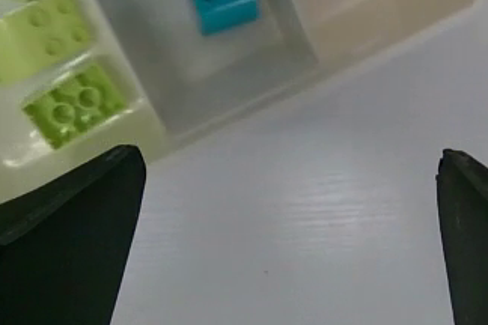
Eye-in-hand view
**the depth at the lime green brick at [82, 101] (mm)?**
324 mm

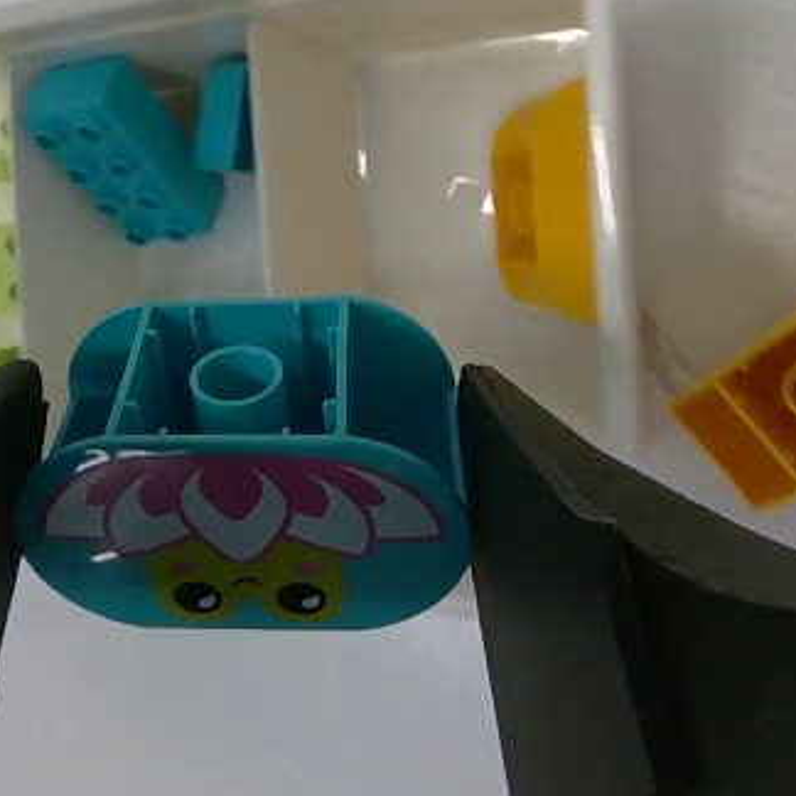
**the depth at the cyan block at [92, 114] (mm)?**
272 mm

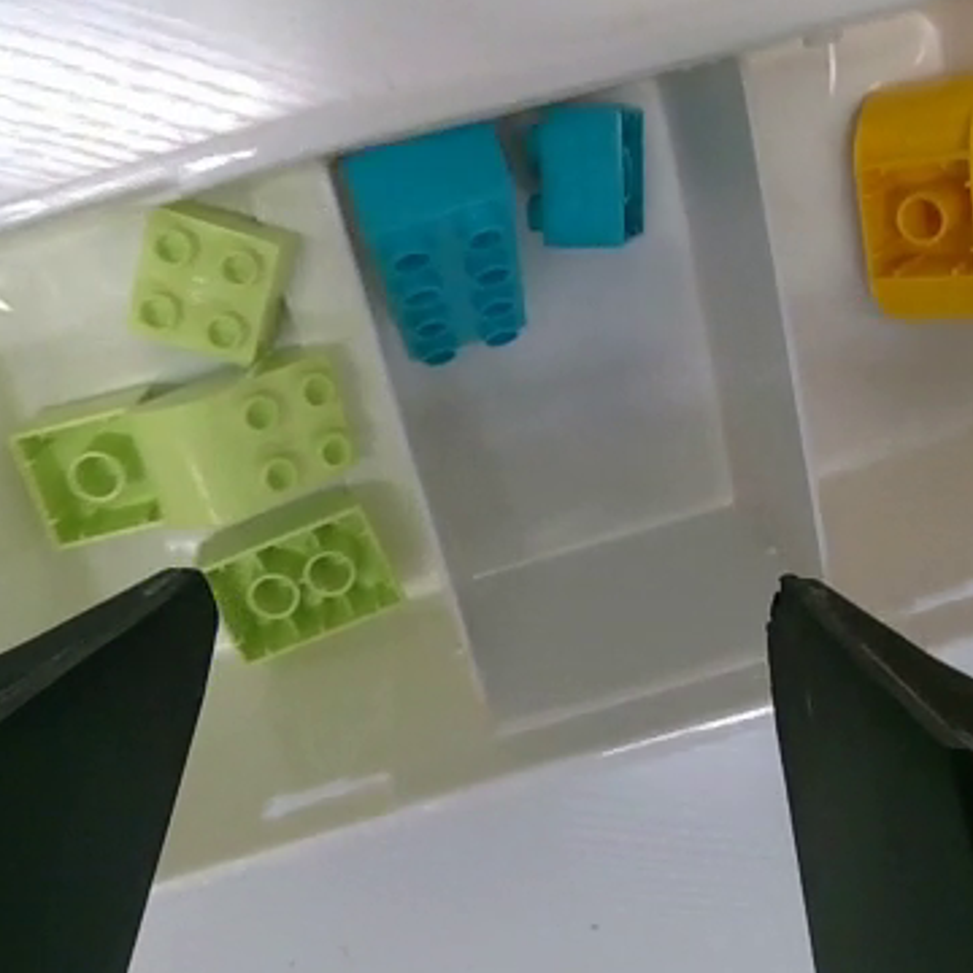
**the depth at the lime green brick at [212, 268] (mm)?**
252 mm

